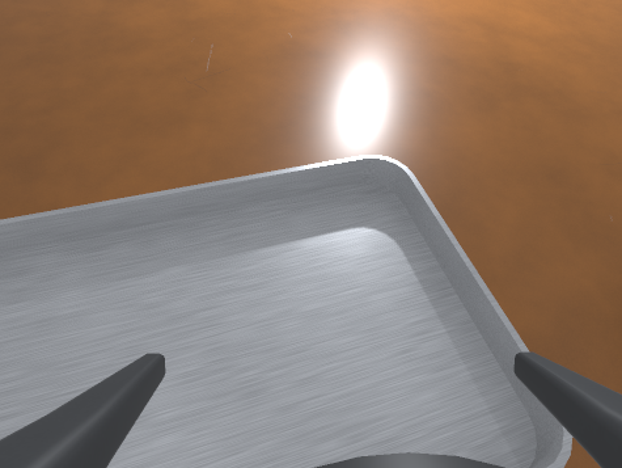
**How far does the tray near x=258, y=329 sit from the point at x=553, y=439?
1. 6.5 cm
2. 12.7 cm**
2

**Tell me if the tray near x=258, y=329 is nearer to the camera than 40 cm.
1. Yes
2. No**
1

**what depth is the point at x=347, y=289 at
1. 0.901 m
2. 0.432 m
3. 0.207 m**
3

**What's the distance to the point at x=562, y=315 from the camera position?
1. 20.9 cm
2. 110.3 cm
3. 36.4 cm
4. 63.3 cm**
1

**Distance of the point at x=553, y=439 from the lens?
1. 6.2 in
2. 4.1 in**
1

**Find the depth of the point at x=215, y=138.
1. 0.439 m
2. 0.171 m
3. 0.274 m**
3

